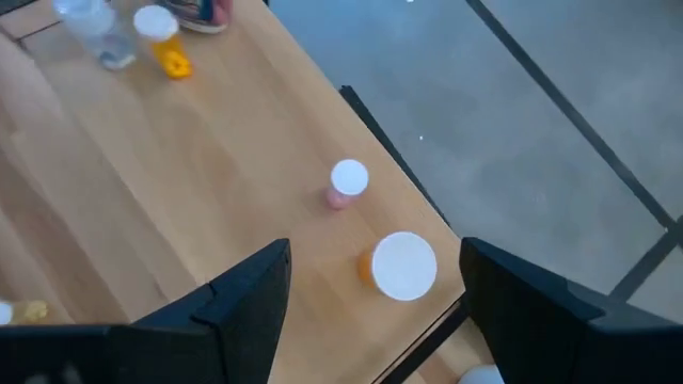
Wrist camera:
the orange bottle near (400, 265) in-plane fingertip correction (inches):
0.9 to the right / 2.8 down
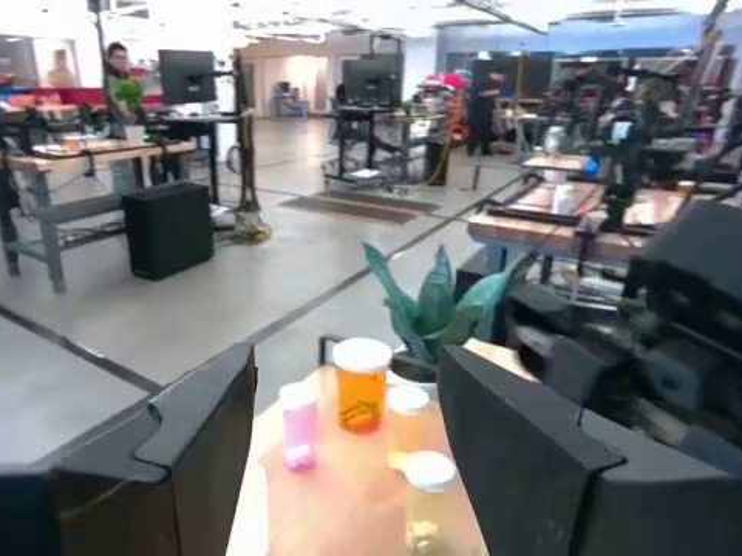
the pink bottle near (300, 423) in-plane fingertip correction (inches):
0.7 to the left / 6.5 down
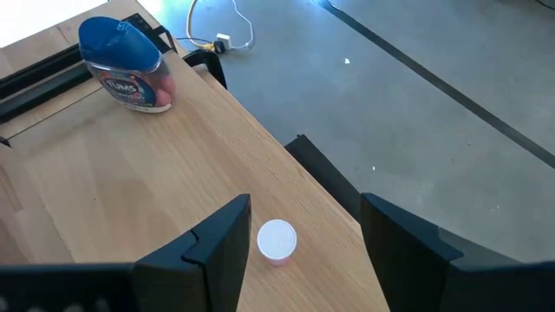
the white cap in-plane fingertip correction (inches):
0.6 to the left / 2.4 down
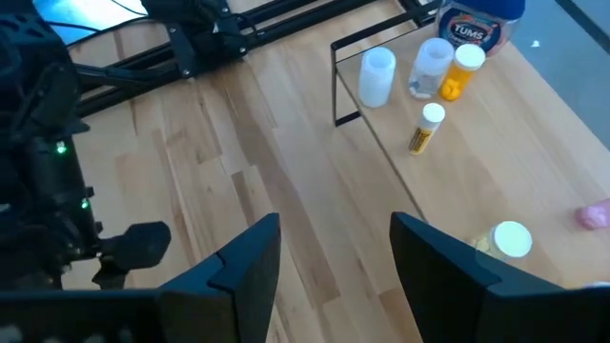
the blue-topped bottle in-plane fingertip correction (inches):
5.9 to the right / 3.5 up
